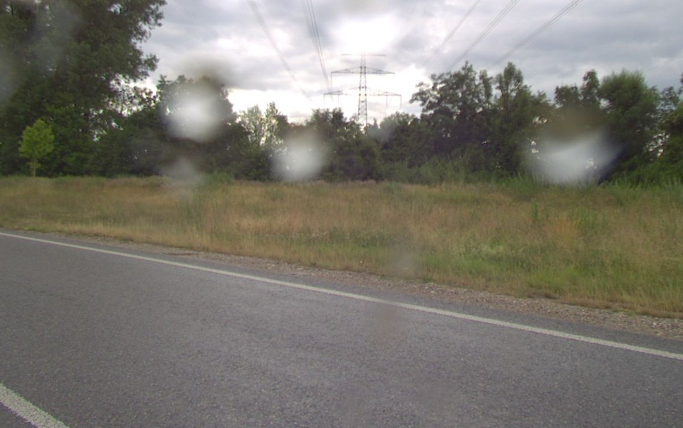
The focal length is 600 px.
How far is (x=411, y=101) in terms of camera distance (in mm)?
47146

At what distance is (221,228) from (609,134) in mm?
38026

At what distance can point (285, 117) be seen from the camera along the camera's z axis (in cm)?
5776

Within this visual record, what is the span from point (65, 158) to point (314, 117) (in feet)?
82.2

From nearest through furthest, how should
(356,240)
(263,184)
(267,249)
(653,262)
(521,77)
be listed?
(653,262) < (267,249) < (356,240) < (263,184) < (521,77)

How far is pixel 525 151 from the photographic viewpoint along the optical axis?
4487cm

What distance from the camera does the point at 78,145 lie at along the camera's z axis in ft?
198

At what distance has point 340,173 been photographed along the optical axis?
141ft

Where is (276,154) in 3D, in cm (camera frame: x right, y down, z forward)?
(-528, -479, 4878)

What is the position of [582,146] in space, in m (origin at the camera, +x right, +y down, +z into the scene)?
(17.79, -4.84, 43.78)

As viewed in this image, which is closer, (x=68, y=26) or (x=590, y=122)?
(x=590, y=122)

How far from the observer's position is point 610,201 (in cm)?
2575

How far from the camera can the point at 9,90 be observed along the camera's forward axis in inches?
2323

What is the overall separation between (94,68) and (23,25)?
11.1 meters

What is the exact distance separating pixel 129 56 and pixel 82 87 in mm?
12157

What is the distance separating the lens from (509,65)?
46324mm

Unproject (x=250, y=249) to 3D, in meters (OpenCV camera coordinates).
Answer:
(-1.61, 0.60, 10.70)

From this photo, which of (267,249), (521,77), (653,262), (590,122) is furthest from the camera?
(521,77)

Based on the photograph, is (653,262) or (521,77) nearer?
(653,262)

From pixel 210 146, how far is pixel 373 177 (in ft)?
62.3

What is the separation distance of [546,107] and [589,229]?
40293 mm

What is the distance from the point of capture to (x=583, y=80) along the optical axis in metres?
44.1

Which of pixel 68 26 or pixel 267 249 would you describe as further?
pixel 68 26
